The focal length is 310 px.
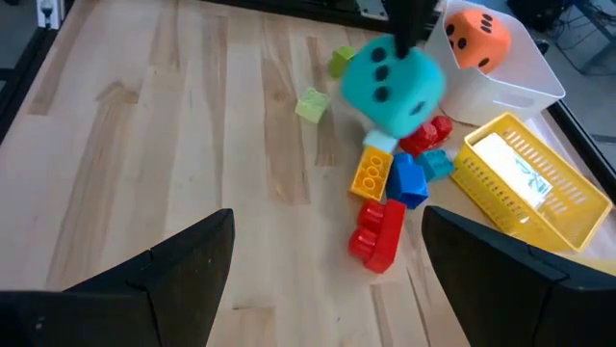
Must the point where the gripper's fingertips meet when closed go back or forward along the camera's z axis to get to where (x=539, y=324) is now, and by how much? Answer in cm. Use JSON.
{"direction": "back", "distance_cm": 4.4}

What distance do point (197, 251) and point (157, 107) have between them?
0.985ft

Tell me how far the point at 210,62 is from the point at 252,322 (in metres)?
0.30

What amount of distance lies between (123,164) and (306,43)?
303 millimetres

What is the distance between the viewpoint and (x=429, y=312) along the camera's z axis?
285 mm

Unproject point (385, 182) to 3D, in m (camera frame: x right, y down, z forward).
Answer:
(0.081, 0.010, 0.325)

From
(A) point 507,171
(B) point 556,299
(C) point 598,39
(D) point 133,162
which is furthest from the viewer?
(C) point 598,39

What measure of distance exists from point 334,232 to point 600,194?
0.31m

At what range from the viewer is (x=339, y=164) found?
0.35 metres

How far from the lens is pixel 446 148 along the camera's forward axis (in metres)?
0.41

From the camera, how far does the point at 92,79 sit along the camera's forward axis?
33.0 cm

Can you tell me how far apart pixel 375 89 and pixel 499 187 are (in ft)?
0.56

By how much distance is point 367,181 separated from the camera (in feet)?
1.06

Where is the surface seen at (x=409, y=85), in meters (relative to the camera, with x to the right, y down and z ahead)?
(0.098, -0.084, 0.299)

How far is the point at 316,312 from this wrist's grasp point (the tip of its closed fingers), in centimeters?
17.9

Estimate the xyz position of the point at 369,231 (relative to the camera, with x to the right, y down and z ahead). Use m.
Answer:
(0.057, 0.054, 0.292)

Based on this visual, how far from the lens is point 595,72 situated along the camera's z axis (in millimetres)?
2659

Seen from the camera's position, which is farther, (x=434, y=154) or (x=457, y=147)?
(x=457, y=147)

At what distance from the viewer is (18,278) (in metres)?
0.22

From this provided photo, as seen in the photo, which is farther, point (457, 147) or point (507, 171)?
point (457, 147)

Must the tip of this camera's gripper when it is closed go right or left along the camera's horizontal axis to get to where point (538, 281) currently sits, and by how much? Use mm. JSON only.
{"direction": "right", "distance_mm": 38}

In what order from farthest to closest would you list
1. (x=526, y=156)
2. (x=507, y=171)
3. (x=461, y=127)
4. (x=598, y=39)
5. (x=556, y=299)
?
(x=598, y=39) > (x=461, y=127) > (x=526, y=156) > (x=507, y=171) > (x=556, y=299)

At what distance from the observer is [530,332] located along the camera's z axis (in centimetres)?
6.8

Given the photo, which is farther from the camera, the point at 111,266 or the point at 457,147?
the point at 457,147

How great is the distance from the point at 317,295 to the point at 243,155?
155 millimetres

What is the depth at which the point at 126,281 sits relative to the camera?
2.37 inches

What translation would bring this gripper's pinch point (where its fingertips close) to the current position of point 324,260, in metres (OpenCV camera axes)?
(0.005, 0.061, 0.177)
